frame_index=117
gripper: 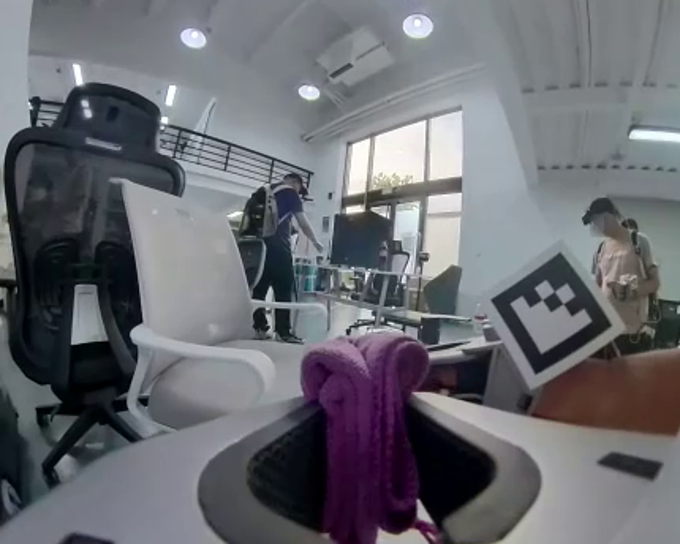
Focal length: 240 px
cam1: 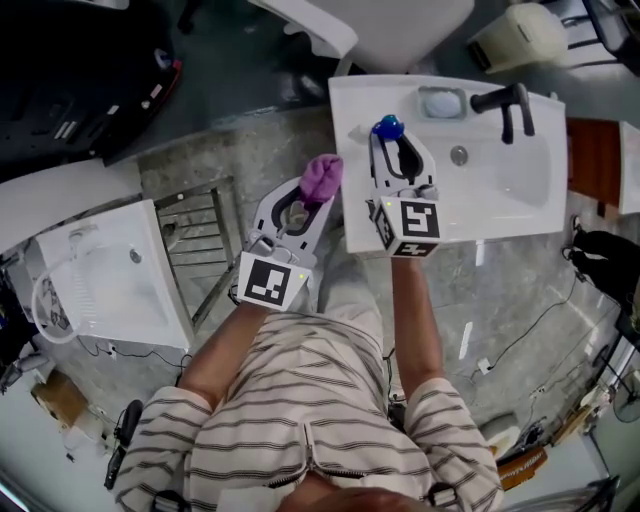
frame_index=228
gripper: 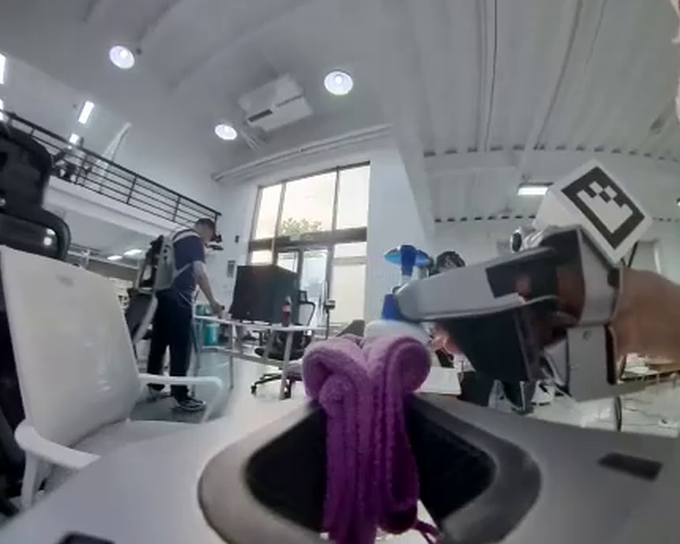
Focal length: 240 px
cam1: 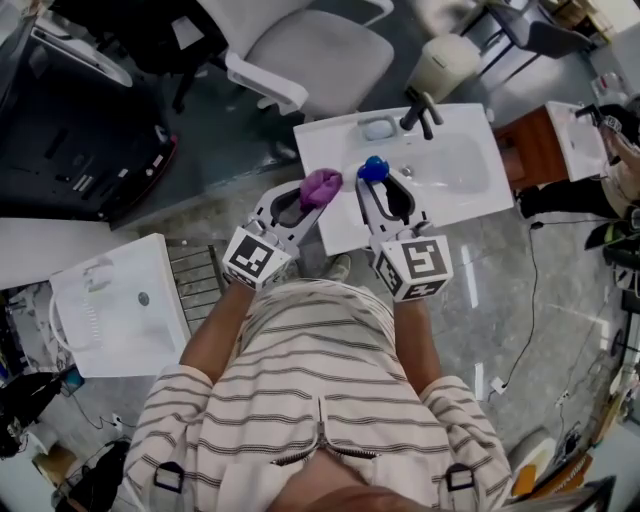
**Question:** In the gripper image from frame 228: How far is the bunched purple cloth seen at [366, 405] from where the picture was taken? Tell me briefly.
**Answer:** Close to 0.08 m.

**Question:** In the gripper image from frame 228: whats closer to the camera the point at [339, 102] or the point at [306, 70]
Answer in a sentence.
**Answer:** It's the point at [306, 70].

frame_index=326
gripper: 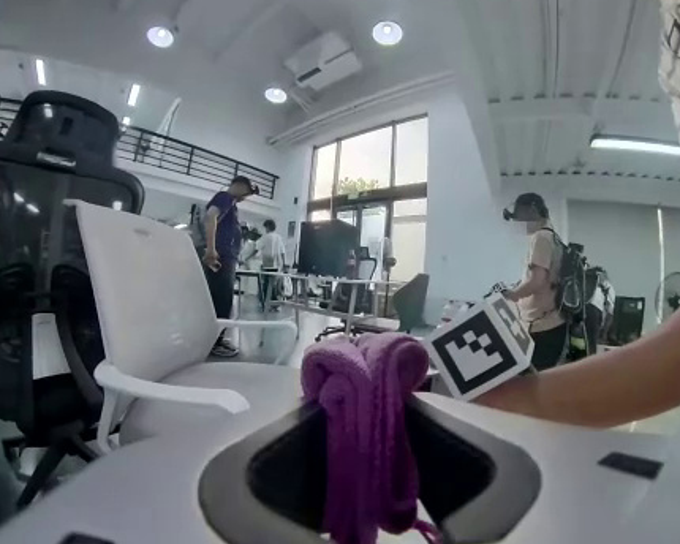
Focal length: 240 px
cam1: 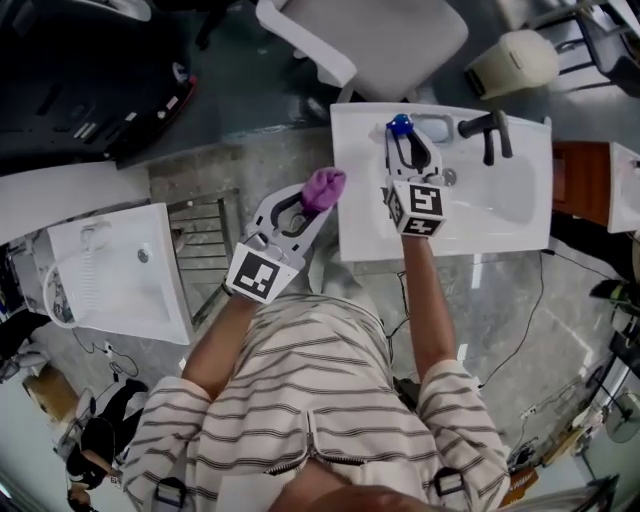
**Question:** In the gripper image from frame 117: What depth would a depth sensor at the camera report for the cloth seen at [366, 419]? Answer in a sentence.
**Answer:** That's 0.08 m.

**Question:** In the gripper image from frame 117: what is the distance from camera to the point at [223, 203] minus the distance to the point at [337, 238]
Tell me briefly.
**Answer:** 3.20 m farther.

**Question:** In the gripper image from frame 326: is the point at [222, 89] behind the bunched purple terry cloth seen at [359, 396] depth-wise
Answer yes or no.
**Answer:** yes

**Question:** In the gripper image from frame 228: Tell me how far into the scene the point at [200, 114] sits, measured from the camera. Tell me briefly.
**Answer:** Estimated at 4.77 m.

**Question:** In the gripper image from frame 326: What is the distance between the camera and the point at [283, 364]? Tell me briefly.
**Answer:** Approximately 1.90 m.

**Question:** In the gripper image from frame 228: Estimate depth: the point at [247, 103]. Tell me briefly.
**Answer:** Around 4.36 m.

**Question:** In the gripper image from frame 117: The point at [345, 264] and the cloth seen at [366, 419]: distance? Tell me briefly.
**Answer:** About 1.95 m, straight-line.

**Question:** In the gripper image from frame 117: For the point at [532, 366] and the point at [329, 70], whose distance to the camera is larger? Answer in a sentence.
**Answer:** The point at [329, 70] is further.

